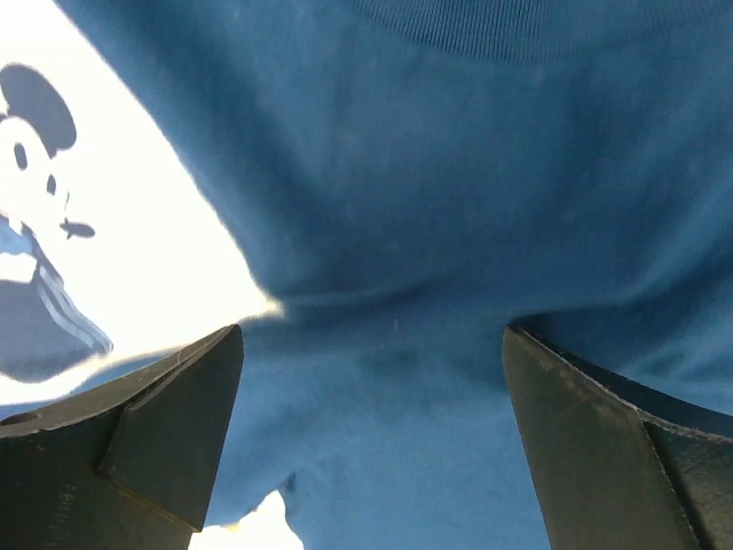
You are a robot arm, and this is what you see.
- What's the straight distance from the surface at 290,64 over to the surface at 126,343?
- 146 mm
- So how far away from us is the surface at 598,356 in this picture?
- 139 mm
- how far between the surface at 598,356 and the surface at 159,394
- 123 mm
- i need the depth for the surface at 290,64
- 124 mm
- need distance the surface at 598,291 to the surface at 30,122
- 195 mm
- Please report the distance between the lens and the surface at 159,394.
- 92 mm
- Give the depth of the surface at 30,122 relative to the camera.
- 154 mm
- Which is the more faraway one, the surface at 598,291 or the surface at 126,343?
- the surface at 126,343
